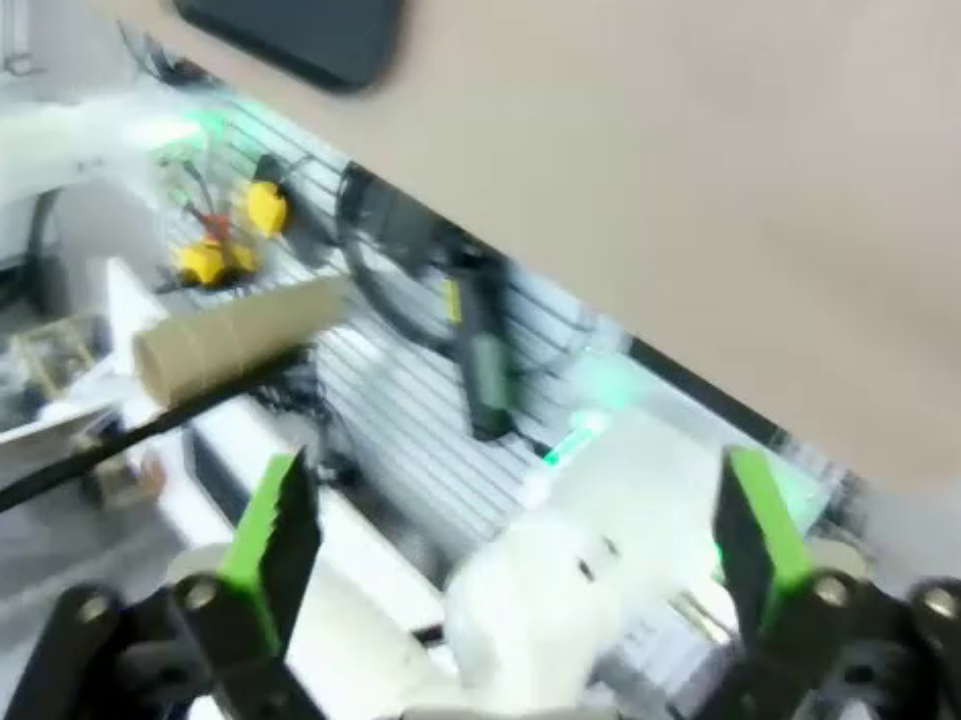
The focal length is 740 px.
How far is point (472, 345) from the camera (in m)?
0.678
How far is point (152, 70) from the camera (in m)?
0.935
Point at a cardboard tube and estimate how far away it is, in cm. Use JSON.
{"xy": [205, 349], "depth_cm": 72.5}
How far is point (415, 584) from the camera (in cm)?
86.5
